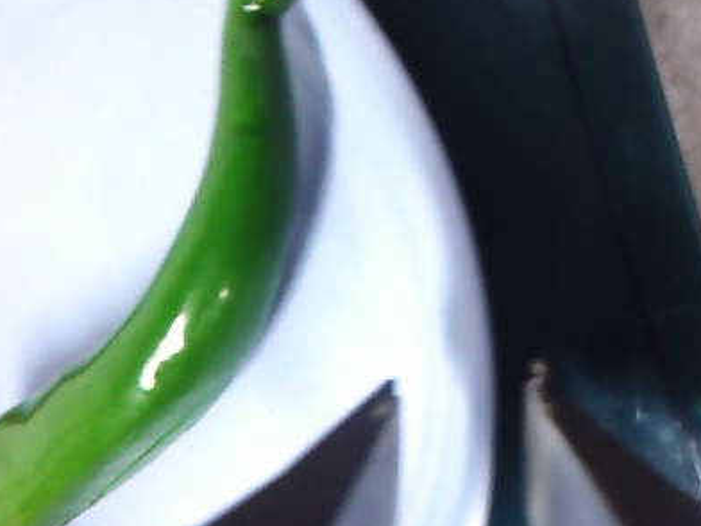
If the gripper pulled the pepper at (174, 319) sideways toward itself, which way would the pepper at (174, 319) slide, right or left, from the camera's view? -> right
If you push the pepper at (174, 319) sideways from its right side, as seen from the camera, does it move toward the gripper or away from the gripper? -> away from the gripper
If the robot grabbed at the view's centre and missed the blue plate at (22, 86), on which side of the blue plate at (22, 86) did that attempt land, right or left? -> right
